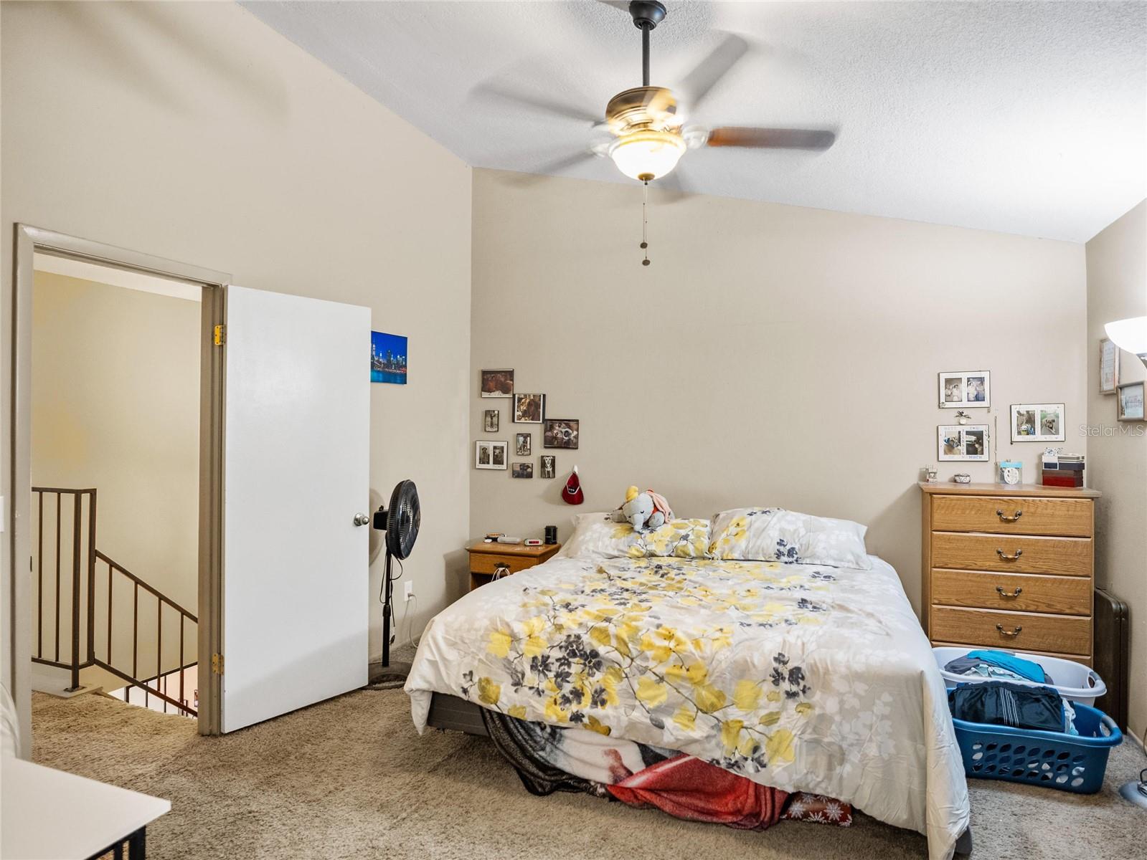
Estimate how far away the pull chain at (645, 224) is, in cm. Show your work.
Edges: (642, 181), (645, 267)
True span ≈ 29.8 cm
Apparent span = sqrt((645 - 642)^2 + (267 - 181)^2) = 86 px
Focal length ≈ 660 px
Depth = focal length * true span / apparent span = 660 * 29.8 / 86 = 228.7 cm
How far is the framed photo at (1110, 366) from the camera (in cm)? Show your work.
Edges: (1108, 338), (1108, 394)
True span ≈ 26.5 cm
Apparent span = 394 - 338 = 56 px
Depth = focal length * true span / apparent span = 660 * 26.5 / 56 = 312.3 cm
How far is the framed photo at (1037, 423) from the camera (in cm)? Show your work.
Edges: (1010, 423), (1064, 423)
True span ≈ 29.1 cm
Apparent span = 1064 - 1010 = 54 px
Depth = focal length * true span / apparent span = 660 * 29.1 / 54 = 355.7 cm
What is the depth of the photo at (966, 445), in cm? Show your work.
Edges: (937, 442), (989, 442)
True span ≈ 28.8 cm
Apparent span = 989 - 937 = 52 px
Depth = focal length * true span / apparent span = 660 * 28.8 / 52 = 365.5 cm
